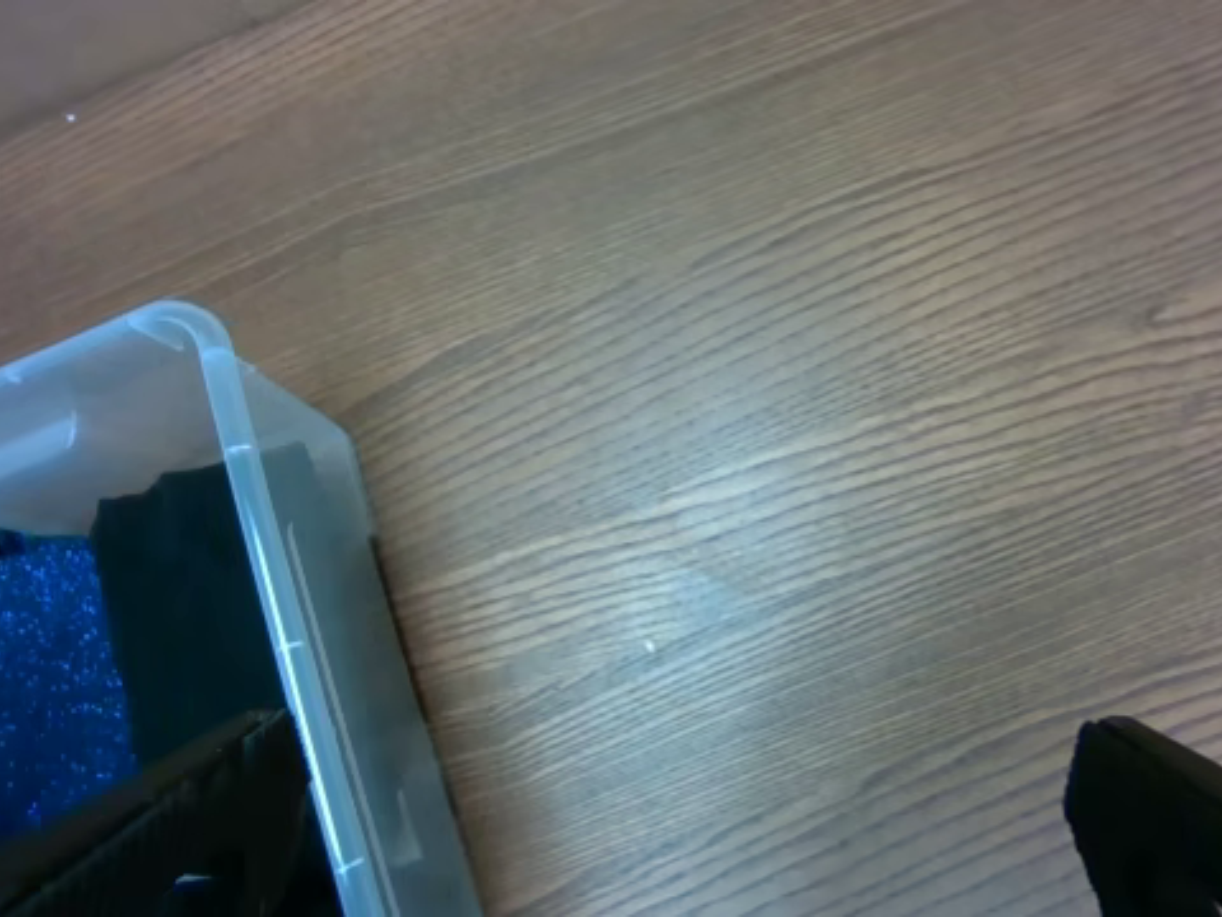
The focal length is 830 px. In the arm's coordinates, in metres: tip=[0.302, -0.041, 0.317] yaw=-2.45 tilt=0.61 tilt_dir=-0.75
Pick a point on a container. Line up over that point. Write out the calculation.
Container: at (136, 403)
Spot straight below the gripper: (746, 636)
Gap right in the picture ≈ -0.274 m
Gap up in the picture ≈ 0.102 m
Picture right, in the arm's axes = (cos(yaw), sin(yaw)) = (cos(-2.45), sin(-2.45)) = (-0.770, -0.638)
Picture up, in the arm's axes = (-sin(yaw), cos(yaw)) = (0.638, -0.770)
Move = gap right × picture right + gap up × picture up = -0.274 × (-0.770, -0.638) + 0.102 × (0.638, -0.770) = (0.276, 0.096) m
Target = tip + move = (0.302, -0.041) + (0.276, 0.096) = (0.578, 0.055) m
Length of the move = √(0.276² + 0.096²) = 0.292 m
Lined up before moving (within 0.02 m)? 0.292 ≥ 0.02, so no
